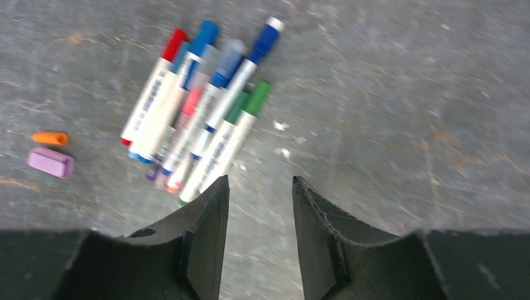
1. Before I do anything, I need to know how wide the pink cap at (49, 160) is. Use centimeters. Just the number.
2.3
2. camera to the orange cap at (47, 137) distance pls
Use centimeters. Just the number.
27.9
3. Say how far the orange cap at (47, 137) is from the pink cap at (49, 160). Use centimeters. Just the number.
2.6
